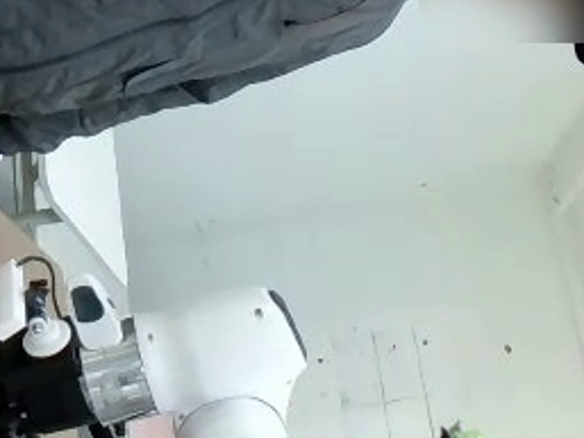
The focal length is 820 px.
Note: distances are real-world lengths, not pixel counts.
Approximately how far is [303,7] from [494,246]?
3.305 metres

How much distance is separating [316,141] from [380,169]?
417mm

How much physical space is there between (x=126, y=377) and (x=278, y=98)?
9.437 feet

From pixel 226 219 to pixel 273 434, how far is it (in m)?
3.398

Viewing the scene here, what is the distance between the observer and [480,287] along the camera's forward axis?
3.904 metres

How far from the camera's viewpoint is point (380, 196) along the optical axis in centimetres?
407.7

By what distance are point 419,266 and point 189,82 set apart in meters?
3.103

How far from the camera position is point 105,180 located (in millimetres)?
1867

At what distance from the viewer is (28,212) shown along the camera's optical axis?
158.4 cm

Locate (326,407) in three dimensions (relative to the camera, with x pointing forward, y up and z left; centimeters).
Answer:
(363.5, -84.6, -16.6)

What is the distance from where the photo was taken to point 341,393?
3663 millimetres

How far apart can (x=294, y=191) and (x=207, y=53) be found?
3145 mm

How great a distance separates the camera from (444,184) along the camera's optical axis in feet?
13.500

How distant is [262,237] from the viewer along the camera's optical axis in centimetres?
394.9

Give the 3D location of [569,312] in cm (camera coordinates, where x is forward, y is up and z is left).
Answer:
(387.8, -44.5, -137.2)

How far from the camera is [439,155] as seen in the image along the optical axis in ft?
12.834

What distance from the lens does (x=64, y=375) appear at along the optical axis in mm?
603

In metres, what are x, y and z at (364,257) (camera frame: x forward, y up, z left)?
(3.930, -0.183, -0.353)
